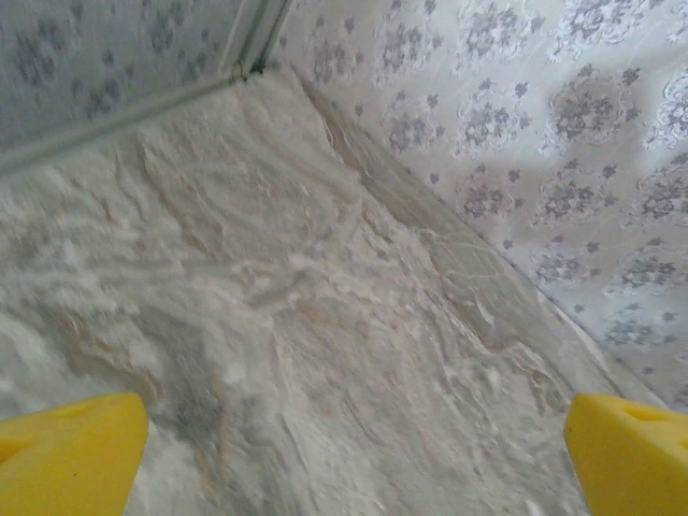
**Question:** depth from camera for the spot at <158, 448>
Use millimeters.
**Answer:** 222 mm.

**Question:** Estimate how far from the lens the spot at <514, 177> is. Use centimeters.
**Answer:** 44.9 cm.

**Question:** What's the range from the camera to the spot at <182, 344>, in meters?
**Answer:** 0.258 m.

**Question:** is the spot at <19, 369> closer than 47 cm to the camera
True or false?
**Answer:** True.

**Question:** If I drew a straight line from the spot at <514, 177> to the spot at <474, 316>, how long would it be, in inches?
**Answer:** 6.2 in.

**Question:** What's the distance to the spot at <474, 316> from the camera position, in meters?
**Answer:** 0.414 m.

